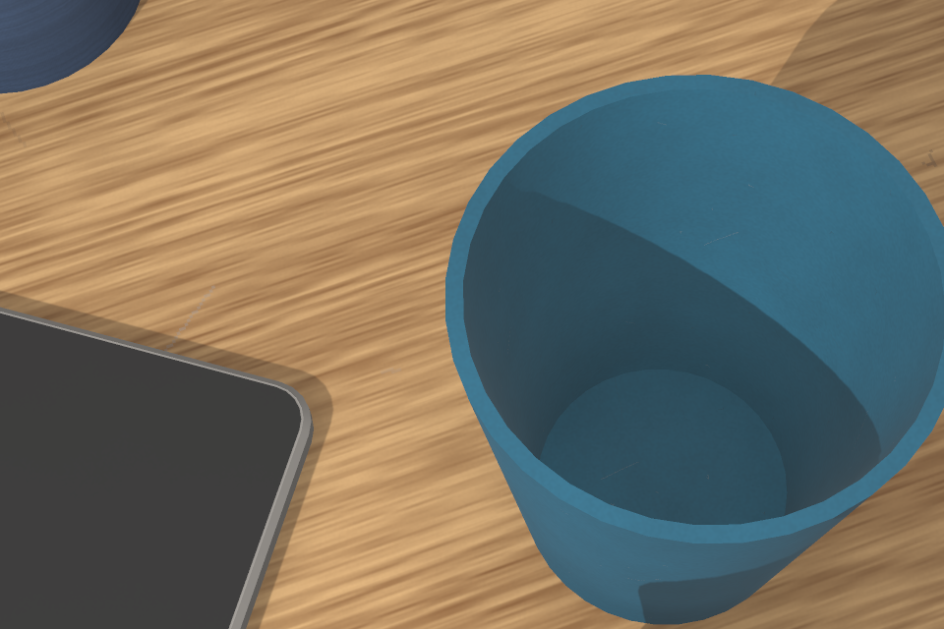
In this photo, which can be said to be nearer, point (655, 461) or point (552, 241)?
point (552, 241)

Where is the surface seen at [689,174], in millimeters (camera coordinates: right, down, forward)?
(40, -26, 324)

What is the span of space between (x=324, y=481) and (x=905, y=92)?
0.547ft

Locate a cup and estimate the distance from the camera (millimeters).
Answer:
[695, 334], 371 millimeters

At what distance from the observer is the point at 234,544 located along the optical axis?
1.205 ft

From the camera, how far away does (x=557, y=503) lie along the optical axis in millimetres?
279

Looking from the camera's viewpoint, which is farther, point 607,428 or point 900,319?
point 607,428

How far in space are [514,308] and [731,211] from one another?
0.148 ft

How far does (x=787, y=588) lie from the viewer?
368 mm

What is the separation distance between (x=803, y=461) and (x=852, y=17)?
0.409 ft

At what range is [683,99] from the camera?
30.5 centimetres

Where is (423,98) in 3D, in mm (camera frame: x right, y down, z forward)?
(-12, -52, 421)

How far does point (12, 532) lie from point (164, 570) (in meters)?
0.034

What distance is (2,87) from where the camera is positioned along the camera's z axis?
16.63 inches

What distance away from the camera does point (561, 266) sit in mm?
336

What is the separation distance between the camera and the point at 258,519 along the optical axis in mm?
369

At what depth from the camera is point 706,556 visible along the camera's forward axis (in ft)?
0.923

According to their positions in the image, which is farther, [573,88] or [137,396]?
[573,88]
